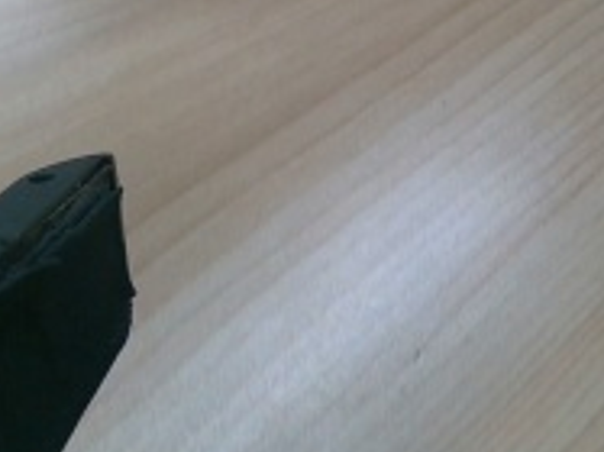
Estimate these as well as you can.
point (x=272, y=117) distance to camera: 211 mm
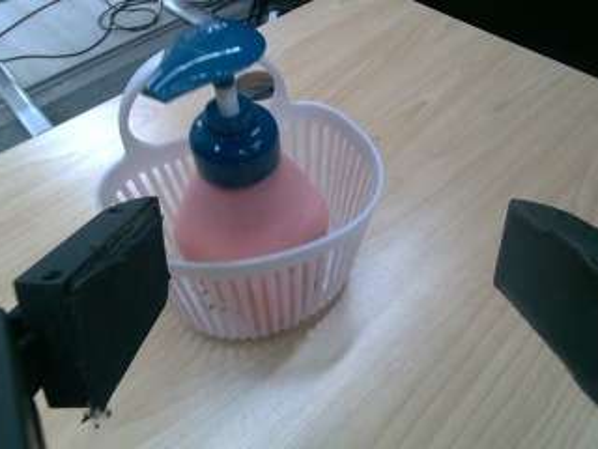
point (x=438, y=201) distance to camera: 310 mm
